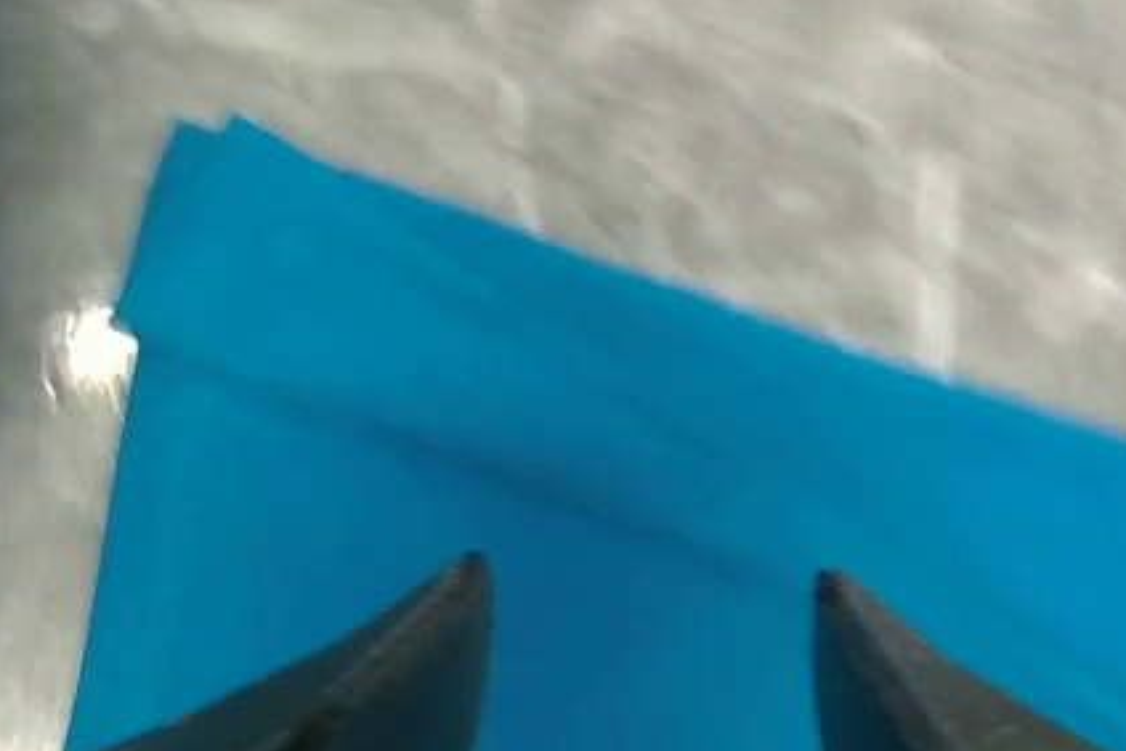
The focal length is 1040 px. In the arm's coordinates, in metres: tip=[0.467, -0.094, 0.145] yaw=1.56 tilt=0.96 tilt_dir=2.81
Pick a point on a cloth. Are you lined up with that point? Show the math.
Cloth: at (389, 386)
Spot straight below the gripper: (469, 536)
Offset right in the picture ≈ -0.020 m
Offset up in the picture ≈ 0.037 m
Picture right, in the arm's axes = (cos(yaw), sin(yaw)) = (cos(1.56), sin(1.56)) = (0.011, 1.000)
Picture up, in the arm's axes = (-sin(yaw), cos(yaw)) = (-1.000, 0.011)
Move = offset right × picture right + offset up × picture up = -0.020 × (0.011, 1.000) + 0.037 × (-1.000, 0.011) = (-0.037, -0.020) m
Goal = tip + move = (0.467, -0.094) + (-0.037, -0.020) = (0.430, -0.114) m
Distance to move = √((-0.037)² + (-0.020)²) = 0.042 m
Lined up (within 0.02 m)? 0.042 ≥ 0.02, so no
